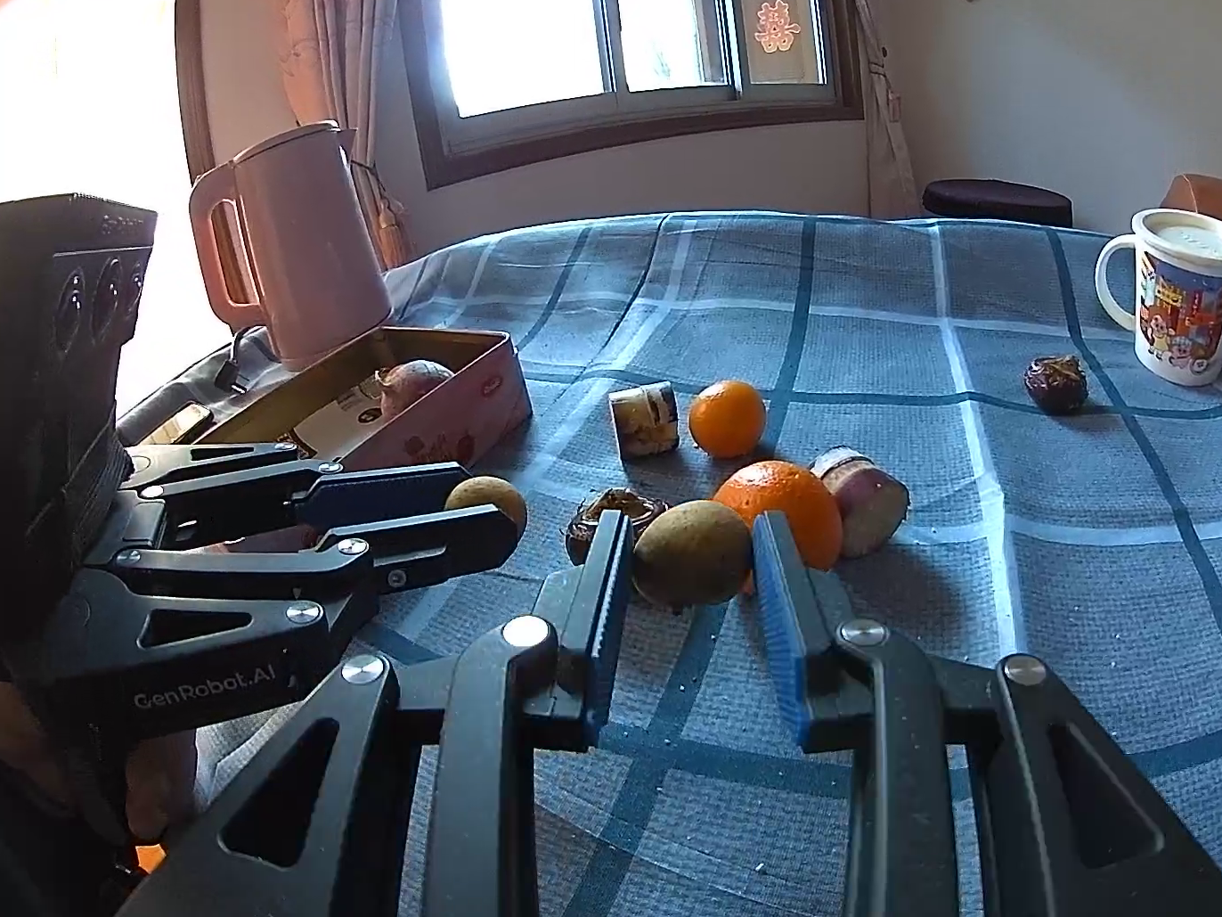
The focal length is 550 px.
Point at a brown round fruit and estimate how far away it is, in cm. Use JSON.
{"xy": [693, 552], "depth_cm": 11.6}
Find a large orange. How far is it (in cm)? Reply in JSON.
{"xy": [772, 485], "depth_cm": 16.8}
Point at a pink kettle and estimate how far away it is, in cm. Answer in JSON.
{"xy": [303, 251], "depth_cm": 41.0}
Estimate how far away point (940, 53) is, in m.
1.942
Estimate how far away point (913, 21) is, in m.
1.954
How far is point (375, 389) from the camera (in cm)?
36.1
